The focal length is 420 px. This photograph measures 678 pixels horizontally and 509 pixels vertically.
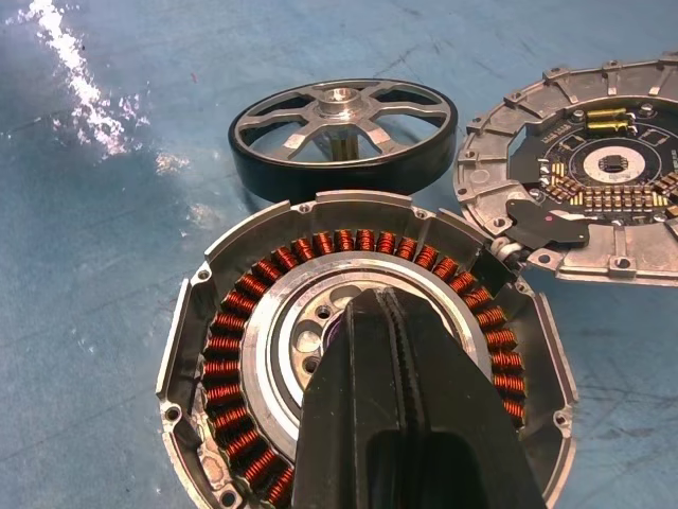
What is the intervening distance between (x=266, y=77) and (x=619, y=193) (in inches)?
6.87

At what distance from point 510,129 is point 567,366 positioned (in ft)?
0.27

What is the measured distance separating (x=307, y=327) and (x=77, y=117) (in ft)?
0.55

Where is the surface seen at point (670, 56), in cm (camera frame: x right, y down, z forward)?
(10.9, -6.4, 13.3)

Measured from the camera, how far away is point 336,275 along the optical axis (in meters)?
0.12

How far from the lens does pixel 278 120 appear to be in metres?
0.17

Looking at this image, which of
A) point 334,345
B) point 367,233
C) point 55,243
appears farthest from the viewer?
point 55,243

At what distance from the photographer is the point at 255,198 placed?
0.557ft

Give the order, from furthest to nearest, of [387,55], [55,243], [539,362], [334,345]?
[387,55] > [55,243] > [539,362] > [334,345]

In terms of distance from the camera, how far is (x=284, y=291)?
0.12m

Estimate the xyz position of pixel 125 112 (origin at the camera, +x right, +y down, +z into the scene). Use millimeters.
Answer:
(-100, -68, 201)

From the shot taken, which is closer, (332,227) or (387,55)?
(332,227)

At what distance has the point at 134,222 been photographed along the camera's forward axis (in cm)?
16.2

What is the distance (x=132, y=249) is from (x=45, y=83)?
128mm

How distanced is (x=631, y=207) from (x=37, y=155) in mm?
227

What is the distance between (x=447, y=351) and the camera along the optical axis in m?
0.07

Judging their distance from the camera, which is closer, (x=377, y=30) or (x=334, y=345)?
(x=334, y=345)

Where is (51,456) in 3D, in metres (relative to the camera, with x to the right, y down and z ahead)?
(-0.077, 0.056, 0.113)

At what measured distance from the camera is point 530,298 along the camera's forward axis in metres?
0.11

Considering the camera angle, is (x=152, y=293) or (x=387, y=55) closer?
(x=152, y=293)

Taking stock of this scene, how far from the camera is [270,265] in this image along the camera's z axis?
12.2 centimetres

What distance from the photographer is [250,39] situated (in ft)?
0.80

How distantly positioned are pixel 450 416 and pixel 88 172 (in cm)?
17.8
